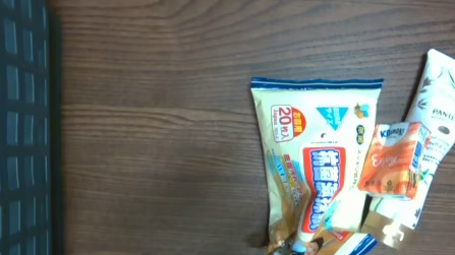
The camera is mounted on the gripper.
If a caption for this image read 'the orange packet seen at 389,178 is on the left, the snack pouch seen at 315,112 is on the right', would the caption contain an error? Yes.
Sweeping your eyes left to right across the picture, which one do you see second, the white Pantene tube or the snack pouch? The white Pantene tube.
